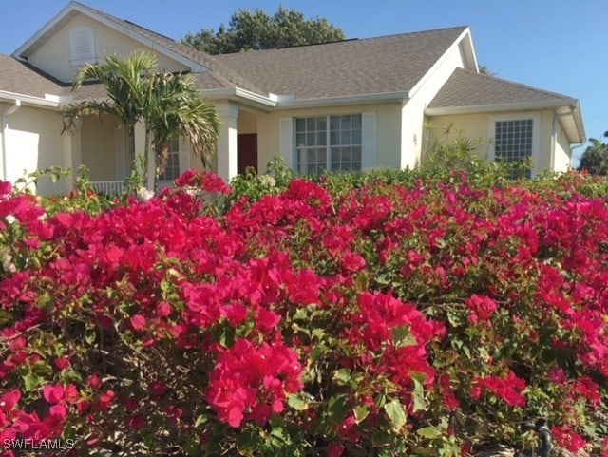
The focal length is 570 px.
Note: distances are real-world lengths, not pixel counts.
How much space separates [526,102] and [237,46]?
28.7 meters

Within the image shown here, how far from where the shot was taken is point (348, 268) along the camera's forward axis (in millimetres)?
2395

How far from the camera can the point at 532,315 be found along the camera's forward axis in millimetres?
2311

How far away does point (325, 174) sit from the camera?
905cm

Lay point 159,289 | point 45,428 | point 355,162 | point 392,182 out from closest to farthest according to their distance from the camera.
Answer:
point 45,428 → point 159,289 → point 392,182 → point 355,162

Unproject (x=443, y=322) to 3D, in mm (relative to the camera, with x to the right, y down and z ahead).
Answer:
(566, 382, 2307)

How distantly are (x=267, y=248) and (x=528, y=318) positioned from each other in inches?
44.7

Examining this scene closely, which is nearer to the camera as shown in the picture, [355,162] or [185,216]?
[185,216]

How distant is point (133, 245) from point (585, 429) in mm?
2243

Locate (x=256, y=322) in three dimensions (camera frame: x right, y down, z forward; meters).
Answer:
(-0.13, 0.26, 1.55)

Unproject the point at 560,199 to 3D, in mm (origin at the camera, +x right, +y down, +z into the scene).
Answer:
(2419, -277, 5340)

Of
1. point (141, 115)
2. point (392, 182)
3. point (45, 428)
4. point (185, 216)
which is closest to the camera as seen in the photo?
point (45, 428)

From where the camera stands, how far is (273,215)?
3.14 m

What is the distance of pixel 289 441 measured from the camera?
61.5 inches

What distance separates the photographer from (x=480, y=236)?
2779 millimetres

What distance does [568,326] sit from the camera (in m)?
2.12

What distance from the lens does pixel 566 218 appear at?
9.72 ft

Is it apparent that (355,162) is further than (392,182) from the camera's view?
Yes

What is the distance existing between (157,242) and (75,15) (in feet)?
49.0

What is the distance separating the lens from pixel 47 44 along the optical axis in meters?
15.4

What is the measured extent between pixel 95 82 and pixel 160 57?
1881mm

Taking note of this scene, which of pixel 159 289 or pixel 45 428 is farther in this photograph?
pixel 159 289

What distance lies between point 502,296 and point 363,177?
20.8 feet
